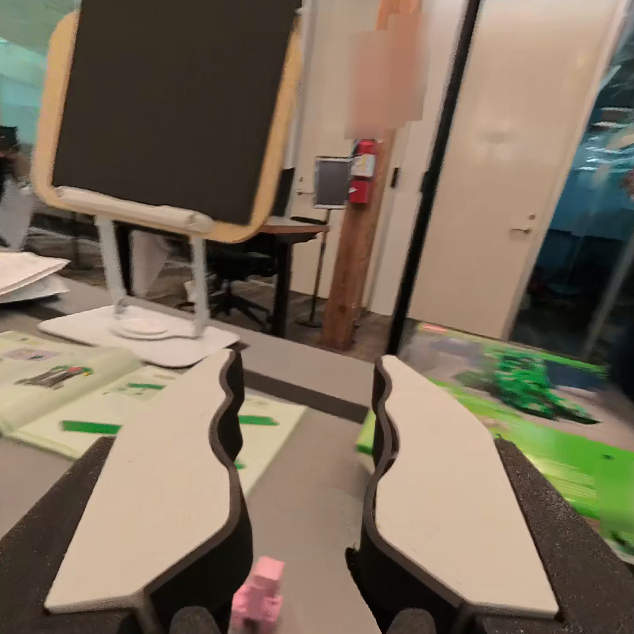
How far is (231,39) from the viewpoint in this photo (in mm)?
520

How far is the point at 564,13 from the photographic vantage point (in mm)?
3292

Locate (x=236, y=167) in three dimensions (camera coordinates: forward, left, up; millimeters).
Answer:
(502, 90, 155)

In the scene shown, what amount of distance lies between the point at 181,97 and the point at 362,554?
56.2 centimetres

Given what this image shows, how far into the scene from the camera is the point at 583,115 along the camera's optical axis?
332.9 centimetres

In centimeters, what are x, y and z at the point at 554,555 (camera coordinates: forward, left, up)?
(6.3, -3.8, -3.9)

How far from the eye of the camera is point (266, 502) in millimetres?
291

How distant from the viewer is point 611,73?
3386 millimetres

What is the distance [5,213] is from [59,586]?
3894 mm

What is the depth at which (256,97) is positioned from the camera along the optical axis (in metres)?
0.505

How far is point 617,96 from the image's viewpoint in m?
3.391

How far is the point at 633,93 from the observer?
132.42 inches

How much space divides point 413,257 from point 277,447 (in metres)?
1.297

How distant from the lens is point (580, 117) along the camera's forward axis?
3.340 metres

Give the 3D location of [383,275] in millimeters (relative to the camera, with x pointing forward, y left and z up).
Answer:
(3903, -580, 307)

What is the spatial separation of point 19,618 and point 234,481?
0.037m
